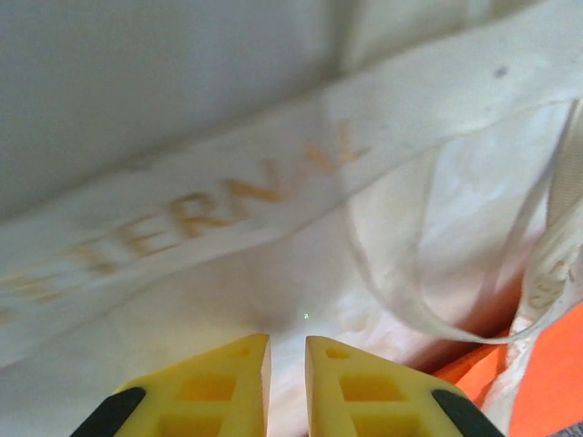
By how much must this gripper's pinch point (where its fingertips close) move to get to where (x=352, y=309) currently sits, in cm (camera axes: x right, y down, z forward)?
(1.9, -0.8, 1.3)

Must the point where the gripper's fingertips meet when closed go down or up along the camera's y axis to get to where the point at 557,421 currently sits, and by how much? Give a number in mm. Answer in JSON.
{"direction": "down", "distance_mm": 90}

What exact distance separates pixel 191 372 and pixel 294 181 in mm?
43

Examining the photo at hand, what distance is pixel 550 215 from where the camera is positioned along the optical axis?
10.6 cm

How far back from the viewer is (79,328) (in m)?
0.066

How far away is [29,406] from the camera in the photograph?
7.4 centimetres

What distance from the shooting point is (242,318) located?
8.5 centimetres

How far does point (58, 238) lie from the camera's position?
0.053 metres

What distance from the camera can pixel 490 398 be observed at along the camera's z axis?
157 mm

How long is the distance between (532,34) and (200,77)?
63mm

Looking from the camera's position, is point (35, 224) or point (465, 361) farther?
point (465, 361)

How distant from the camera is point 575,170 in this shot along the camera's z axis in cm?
9.9

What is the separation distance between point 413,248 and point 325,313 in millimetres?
30

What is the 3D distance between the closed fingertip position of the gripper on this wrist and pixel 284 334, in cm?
0.6

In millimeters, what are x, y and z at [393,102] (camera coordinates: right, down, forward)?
(19, -21, 64)

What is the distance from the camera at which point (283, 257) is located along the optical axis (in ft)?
0.256

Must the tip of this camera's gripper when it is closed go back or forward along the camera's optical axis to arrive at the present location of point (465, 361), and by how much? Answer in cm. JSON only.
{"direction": "forward", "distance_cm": 5.7}

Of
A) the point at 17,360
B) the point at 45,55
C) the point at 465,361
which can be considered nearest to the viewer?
the point at 45,55

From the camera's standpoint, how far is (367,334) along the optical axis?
0.123 m

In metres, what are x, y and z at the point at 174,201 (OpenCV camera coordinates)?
(-0.018, -0.003, 0.057)

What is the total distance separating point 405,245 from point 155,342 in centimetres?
6.7

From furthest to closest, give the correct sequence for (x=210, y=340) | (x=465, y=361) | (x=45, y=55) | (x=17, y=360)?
(x=465, y=361)
(x=210, y=340)
(x=17, y=360)
(x=45, y=55)

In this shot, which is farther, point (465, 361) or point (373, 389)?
point (465, 361)

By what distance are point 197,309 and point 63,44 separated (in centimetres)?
5.4

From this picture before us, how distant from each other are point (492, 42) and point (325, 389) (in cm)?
7.0

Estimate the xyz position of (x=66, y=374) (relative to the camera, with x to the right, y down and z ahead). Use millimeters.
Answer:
(-45, 31, 73)
